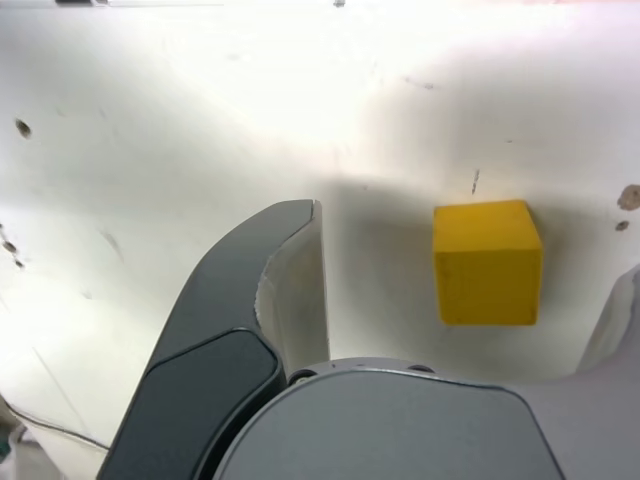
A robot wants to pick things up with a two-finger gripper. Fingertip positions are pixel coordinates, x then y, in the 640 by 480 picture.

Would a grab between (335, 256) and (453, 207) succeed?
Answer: No

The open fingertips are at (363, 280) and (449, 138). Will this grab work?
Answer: No

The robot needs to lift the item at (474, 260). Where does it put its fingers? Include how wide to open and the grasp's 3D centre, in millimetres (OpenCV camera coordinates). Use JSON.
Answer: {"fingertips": [[414, 251], [556, 248]], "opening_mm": 62, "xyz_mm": [77, 4, 183]}

